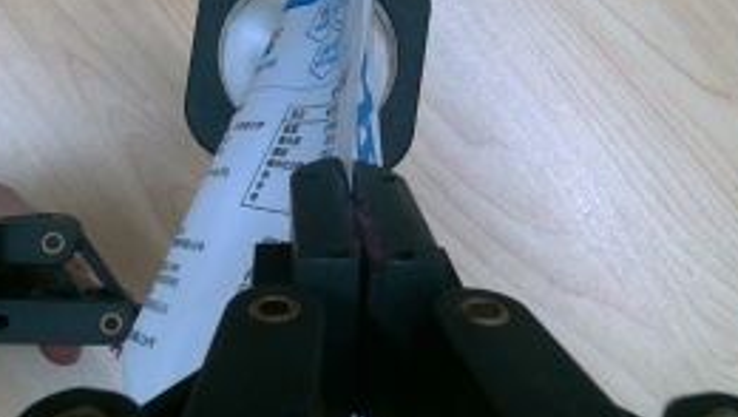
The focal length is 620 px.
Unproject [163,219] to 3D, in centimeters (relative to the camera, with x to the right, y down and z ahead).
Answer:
(-9.1, 0.5, 26.6)

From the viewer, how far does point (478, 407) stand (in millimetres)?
65

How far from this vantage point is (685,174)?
0.990ft

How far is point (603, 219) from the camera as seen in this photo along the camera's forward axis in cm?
29.6

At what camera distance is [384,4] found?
19.5cm

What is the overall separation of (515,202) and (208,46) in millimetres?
161

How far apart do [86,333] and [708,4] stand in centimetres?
30.2

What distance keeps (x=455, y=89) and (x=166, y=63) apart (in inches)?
5.14

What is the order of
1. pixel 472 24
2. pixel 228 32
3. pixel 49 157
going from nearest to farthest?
pixel 228 32 → pixel 49 157 → pixel 472 24

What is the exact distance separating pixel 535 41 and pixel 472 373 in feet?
0.82

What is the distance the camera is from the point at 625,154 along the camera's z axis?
29.7 centimetres

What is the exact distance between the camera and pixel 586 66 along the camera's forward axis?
0.29 metres

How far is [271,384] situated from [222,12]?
15.4 cm

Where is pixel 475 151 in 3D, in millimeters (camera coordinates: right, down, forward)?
(47, -26, 286)

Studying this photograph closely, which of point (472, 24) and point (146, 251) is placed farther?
point (472, 24)

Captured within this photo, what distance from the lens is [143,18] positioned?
26.3cm

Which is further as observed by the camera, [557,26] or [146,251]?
[557,26]

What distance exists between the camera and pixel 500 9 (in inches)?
11.30

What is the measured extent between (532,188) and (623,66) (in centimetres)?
7.0

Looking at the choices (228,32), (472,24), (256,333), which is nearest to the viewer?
(256,333)

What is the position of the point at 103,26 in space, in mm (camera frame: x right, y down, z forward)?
(-118, -81, 260)

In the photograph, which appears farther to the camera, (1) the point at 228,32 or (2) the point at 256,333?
(1) the point at 228,32

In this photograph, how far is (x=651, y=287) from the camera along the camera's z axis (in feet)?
0.98
